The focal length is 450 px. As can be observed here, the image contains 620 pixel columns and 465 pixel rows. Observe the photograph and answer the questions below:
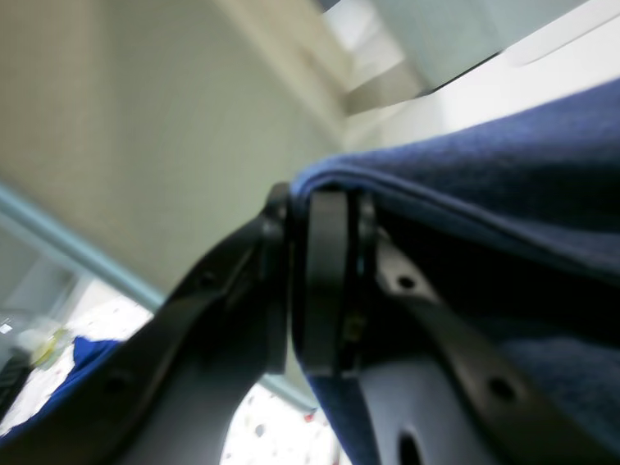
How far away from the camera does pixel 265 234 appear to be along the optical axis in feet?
0.331

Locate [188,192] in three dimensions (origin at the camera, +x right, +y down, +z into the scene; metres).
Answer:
(-0.093, -0.030, 0.343)

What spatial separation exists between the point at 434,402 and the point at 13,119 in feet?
0.889

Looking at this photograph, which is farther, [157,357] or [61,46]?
[61,46]

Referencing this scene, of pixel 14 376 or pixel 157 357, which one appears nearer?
pixel 157 357

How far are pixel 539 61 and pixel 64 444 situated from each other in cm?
54.7

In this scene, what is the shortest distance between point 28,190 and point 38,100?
62 mm

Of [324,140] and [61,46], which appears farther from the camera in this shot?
[324,140]

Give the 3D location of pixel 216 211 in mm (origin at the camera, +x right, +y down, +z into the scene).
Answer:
(-75, -16, 363)

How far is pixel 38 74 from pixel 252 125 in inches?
8.42

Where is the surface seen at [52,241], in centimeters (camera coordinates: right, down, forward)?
(-14.5, 0.5, 25.3)

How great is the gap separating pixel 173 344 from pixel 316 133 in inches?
21.48

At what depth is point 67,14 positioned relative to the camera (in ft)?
1.019

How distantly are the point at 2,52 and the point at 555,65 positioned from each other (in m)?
0.476

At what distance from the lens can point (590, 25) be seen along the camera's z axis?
17.77 inches

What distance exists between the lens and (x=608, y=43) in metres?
0.419

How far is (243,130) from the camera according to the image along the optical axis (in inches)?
17.35

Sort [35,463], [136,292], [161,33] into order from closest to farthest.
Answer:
1. [35,463]
2. [136,292]
3. [161,33]

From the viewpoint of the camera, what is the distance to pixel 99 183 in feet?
0.915

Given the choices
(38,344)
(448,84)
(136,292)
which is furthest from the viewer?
(38,344)

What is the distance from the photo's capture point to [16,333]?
0.844 metres

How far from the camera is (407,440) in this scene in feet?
0.264

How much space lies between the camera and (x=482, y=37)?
1.721 feet
